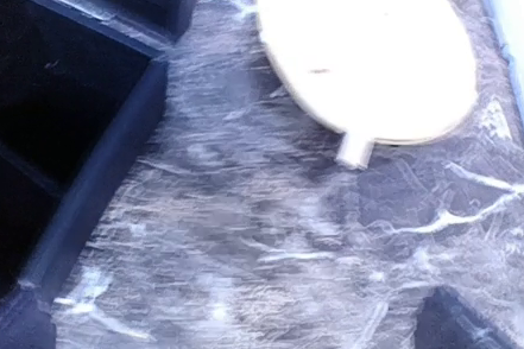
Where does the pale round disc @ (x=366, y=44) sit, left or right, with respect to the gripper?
right
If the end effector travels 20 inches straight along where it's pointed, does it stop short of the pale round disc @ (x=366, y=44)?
Nope
